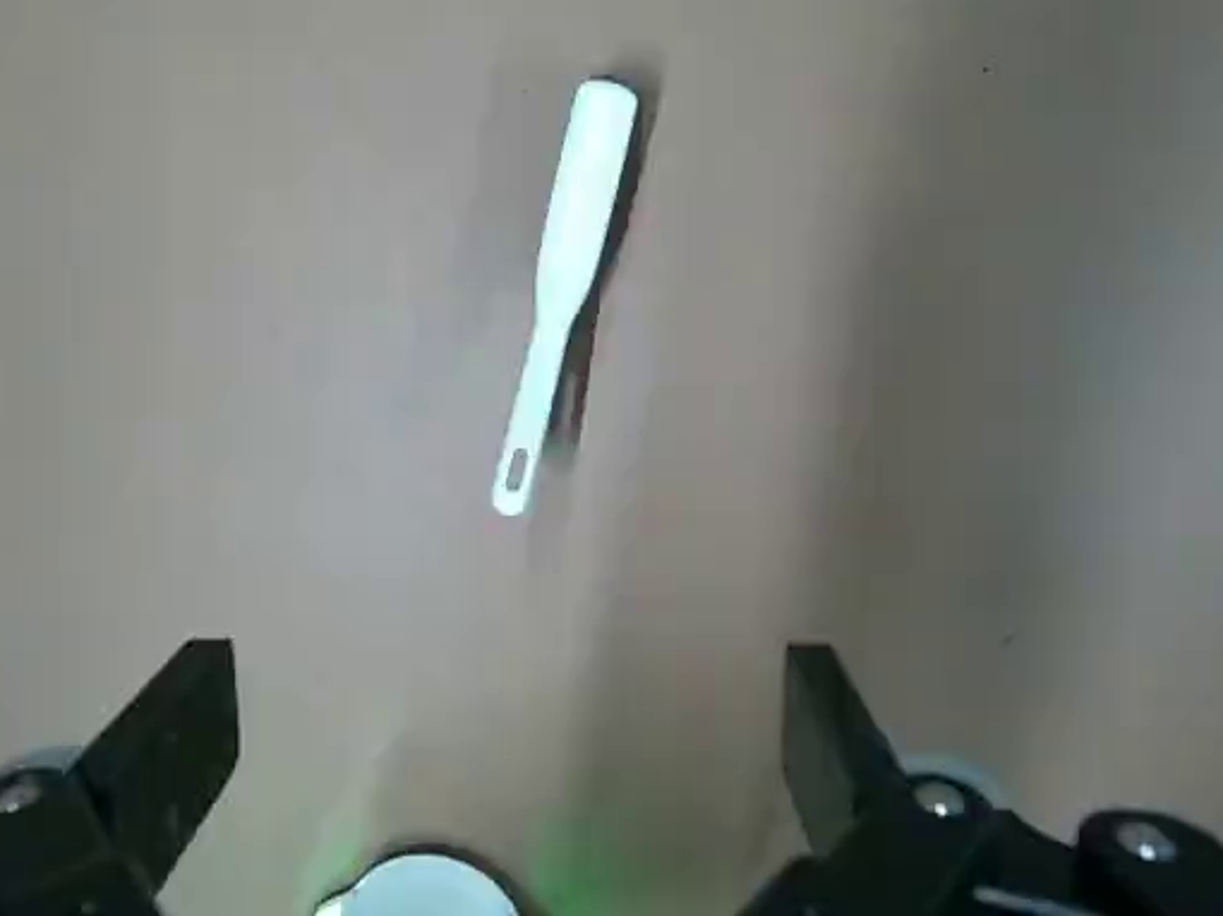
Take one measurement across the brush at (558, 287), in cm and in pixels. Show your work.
Physical size ~ 27.2 cm
Edges: (503, 511), (610, 83)
Size in pixels = sqrt((610 - 503)**2 + (511 - 83)**2) = 441 px
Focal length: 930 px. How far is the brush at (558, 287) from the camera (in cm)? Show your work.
Depth = focal length * physical size / size in pixels = 930 * 27.2 / 441 = 57.4 cm
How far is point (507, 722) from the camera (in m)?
0.701
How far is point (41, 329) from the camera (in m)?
0.680
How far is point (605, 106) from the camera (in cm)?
56.9
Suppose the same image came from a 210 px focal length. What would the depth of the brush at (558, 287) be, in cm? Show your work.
Depth = focal length * physical size / size in pixels = 210 * 27.2 / 441 = 13.0 cm
